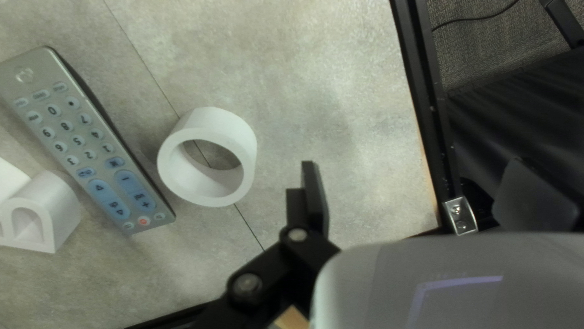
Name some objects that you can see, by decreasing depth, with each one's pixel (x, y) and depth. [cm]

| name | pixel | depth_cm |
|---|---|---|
| white plastic part | [194, 182] | 24.3 |
| white plastic part | [39, 213] | 23.9 |
| gray remote control | [58, 107] | 21.2 |

